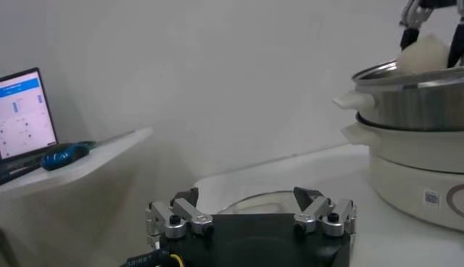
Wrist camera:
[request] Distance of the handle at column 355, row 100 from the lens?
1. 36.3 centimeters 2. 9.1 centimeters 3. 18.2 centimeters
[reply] 1
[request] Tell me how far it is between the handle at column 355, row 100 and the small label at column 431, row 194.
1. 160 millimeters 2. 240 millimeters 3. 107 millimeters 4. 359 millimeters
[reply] 1
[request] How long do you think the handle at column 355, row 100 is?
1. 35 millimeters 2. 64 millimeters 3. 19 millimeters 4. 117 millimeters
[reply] 2
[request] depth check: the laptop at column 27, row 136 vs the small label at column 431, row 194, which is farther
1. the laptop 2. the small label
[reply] 1
